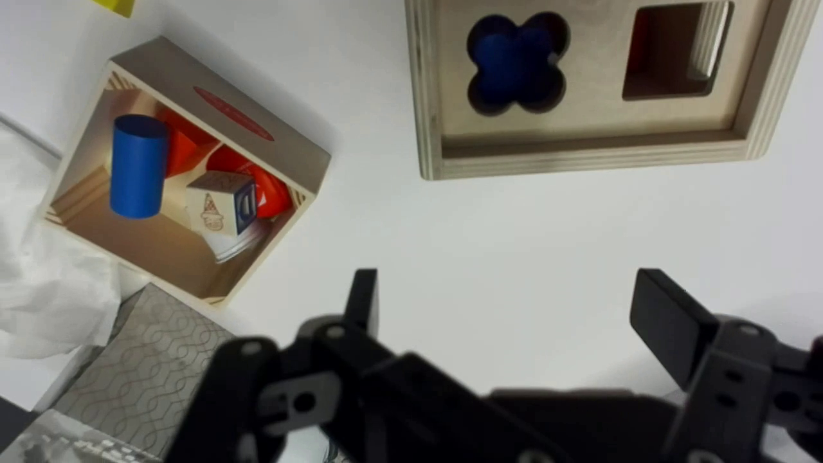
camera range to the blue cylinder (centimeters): 29
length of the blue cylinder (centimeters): 7
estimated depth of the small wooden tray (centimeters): 31
